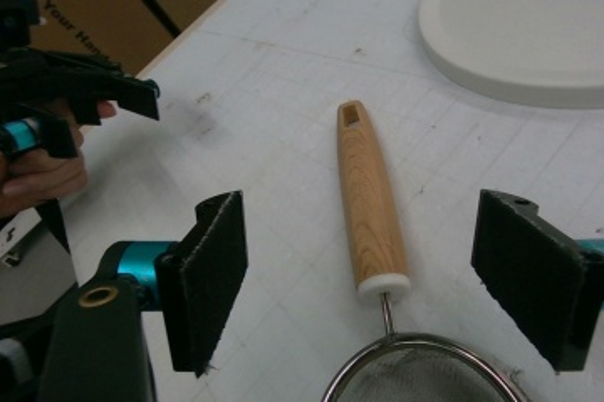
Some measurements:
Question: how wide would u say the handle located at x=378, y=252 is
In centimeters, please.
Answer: I'd estimate 2.1 centimeters.

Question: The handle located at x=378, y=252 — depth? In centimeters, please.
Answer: 14.0 centimeters.

